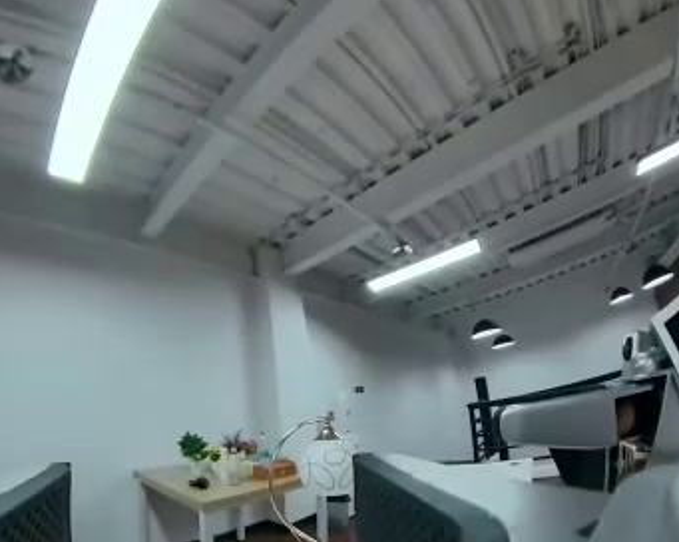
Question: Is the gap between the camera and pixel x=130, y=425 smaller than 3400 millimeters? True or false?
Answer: true

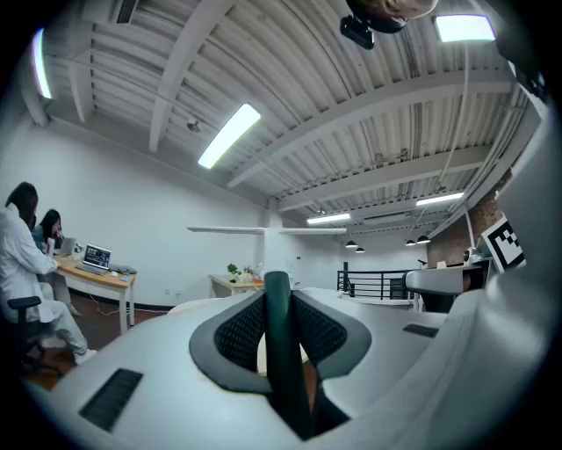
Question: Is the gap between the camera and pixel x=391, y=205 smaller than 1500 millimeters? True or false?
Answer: false

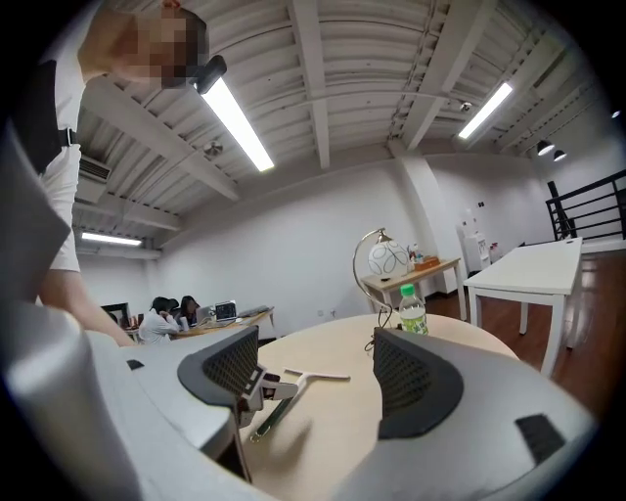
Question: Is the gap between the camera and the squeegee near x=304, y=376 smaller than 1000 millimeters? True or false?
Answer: true

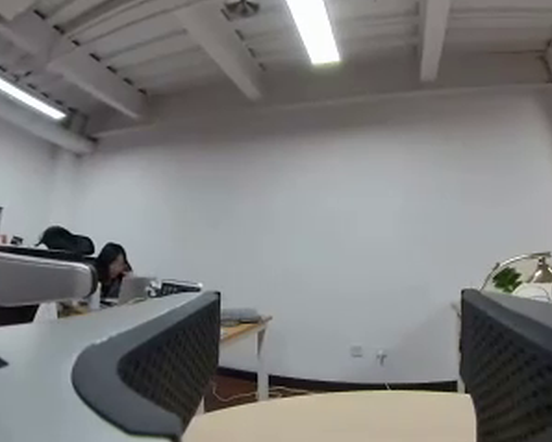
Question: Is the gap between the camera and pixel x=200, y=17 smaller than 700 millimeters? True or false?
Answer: false

